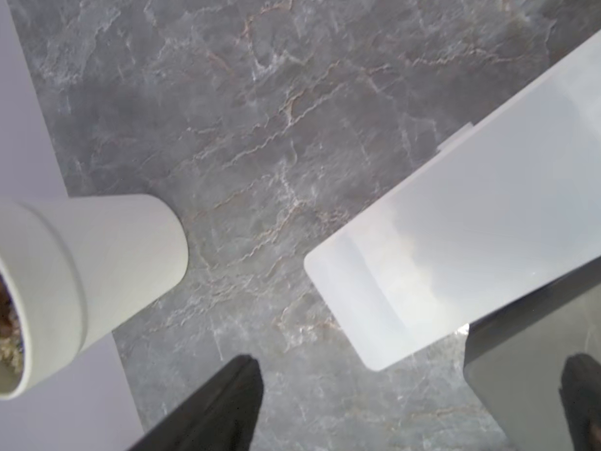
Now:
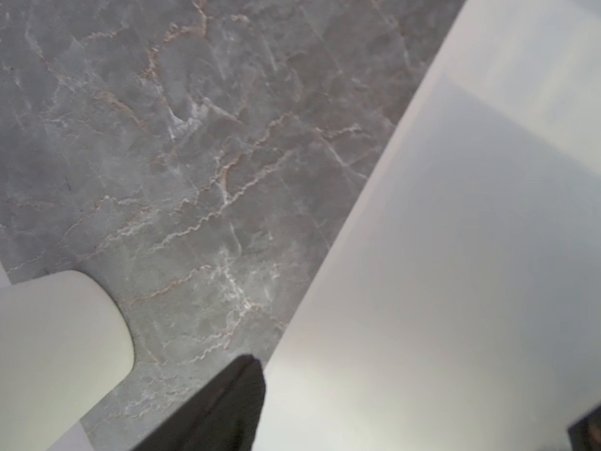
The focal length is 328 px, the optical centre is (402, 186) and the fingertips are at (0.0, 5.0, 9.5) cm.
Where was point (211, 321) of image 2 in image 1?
[263, 221]
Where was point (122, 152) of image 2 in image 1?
[210, 92]
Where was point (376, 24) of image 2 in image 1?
[404, 3]
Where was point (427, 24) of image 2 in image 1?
[434, 3]
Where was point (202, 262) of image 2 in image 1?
[264, 172]
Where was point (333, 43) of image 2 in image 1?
[376, 14]
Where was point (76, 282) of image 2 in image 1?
[142, 202]
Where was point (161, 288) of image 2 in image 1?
[224, 199]
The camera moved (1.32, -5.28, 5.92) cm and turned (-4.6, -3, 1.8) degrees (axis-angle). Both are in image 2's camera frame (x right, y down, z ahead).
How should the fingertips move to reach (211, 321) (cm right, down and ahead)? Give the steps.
In image 1: (263, 221)
Lens distortion: small
With the camera's turn undone = (263, 221) rotated by (4.6, 3, -1.8) degrees = (284, 198)
Parallax in y = 198 - 321 = -123 px
Pixels from centre = 198 - 186 = 12 px
Depth = (focal length * move down - pixels from centre * move ahead) / parallax = (328 * (-5.28) - 12 * 5.92) / (-123) = (-1731.84 - 71.04) / (-123) = -1802.88 / (-123) = 14.7 cm
Right of the camera ~ -8.7 cm
Down from the camera ~ 5.6 cm
From the fingertips = (right, down, depth) - fingertips = (-8.7, 5.6, 14.7) - (0.0, 5.0, 9.5) = (-8.7, 0.6, 5.2) cm
Would closing now pinch that exact spot? no
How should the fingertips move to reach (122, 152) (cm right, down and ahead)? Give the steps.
In image 1: (210, 92)
Lens distortion: small
With the camera's turn undone = (210, 92) rotated by (4.6, 3, -1.8) degrees = (225, 72)
Parallax in x = 225 - 122 = 103 px
Pixels from centre = 225 - 402 = -177 px
Depth = (focal length * move right - pixels from centre * move ahead) / parallax = (328 * 1.32 - (-177) * 5.92) / 103 = (432.96 - (-1047.84)) / 103 = 1480.8 / 103 = 14.4 cm
Right of the camera = (x - centre x) * depth / focal length = (122 - 402) * 14.4 / 328 = -12.3 cm
Down from the camera = (y - centre y) * depth / focal length = (152 - 186) * 14.4 / 328 = -1.5 cm
From the fingertips = (right, down, depth) - fingertips = (-12.3, -1.5, 14.4) - (0.0, 5.0, 9.5) = (-12.3, -6.5, 4.9) cm
Would closing now pinch that exact spot? no
